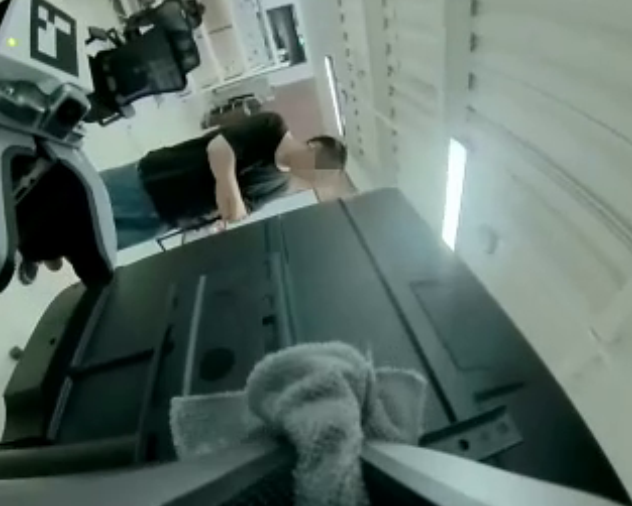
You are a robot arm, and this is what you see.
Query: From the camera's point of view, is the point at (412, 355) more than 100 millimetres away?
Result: yes
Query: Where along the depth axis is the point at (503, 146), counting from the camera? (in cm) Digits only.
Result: 181.6
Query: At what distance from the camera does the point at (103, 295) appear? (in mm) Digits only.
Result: 490
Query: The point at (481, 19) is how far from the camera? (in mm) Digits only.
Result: 1561
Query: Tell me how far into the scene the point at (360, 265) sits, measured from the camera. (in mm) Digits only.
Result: 406
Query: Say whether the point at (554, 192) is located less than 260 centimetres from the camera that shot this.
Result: yes
